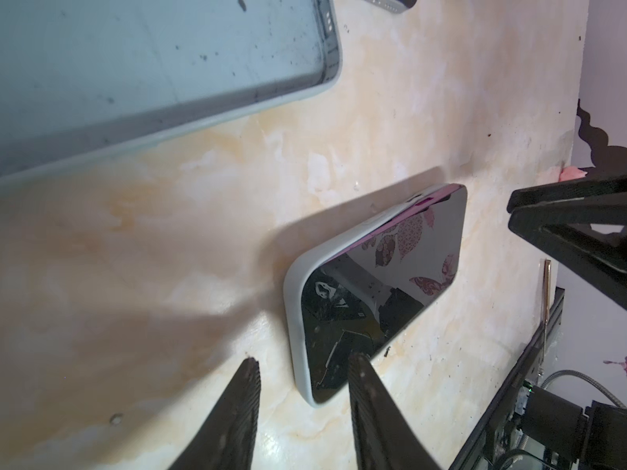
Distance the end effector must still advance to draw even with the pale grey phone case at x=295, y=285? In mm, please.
24 mm
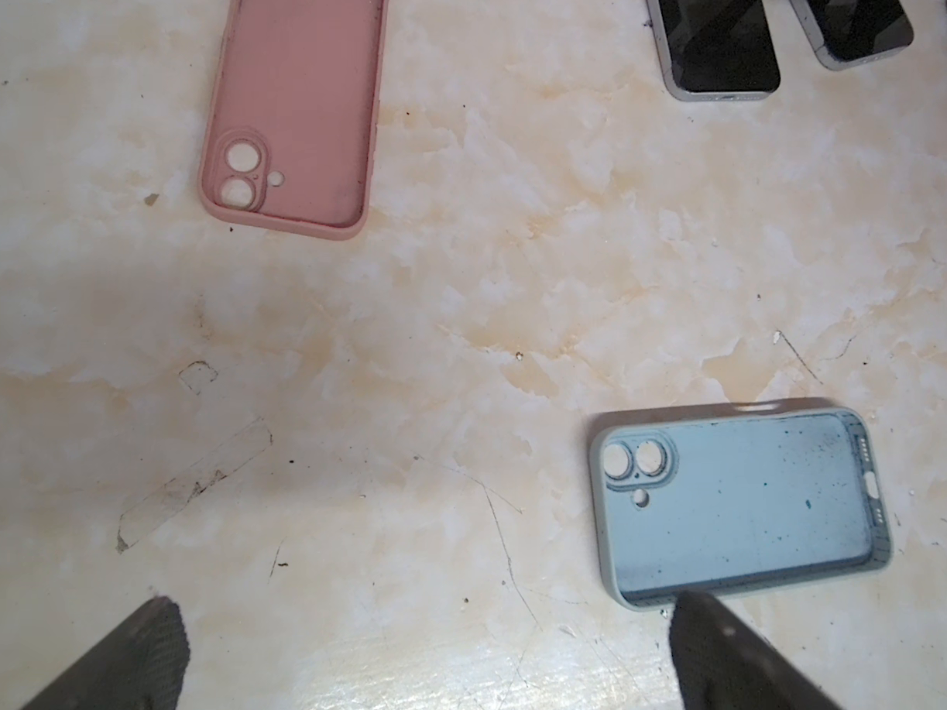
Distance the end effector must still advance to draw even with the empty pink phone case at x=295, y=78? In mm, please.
216 mm
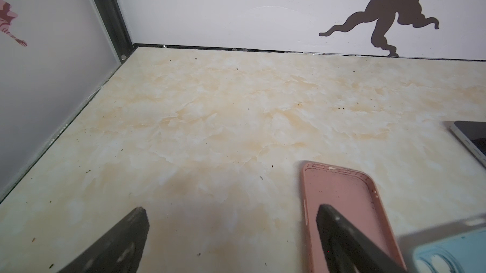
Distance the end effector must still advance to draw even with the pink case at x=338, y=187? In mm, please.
77 mm
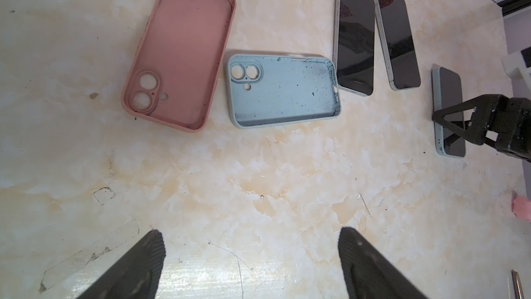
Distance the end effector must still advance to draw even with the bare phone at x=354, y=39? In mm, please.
255 mm
